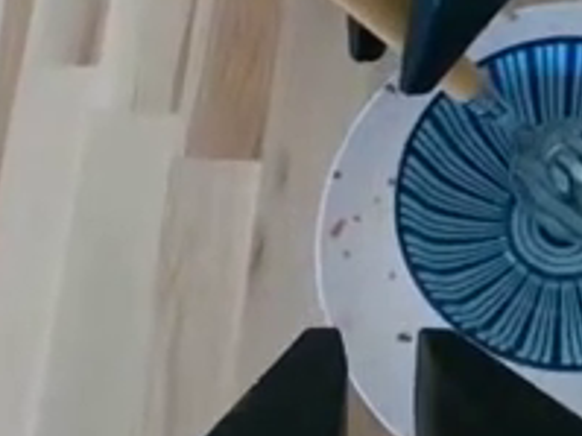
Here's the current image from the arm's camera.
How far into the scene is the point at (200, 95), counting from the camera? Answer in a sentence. The estimated depth of the point at (200, 95) from the camera is 44.7 cm.
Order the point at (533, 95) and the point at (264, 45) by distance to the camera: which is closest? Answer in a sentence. Between the point at (533, 95) and the point at (264, 45), the one more in the foreground is the point at (533, 95).
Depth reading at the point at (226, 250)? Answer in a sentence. In camera coordinates, the point at (226, 250) has a depth of 42.5 cm.
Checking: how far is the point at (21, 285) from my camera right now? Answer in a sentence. From the look of it, the point at (21, 285) is 45.0 cm from the camera.
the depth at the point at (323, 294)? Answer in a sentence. The point at (323, 294) has a depth from the camera of 40.6 cm.
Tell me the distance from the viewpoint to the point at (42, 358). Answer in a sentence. From the lens, the point at (42, 358) is about 43.8 cm away.
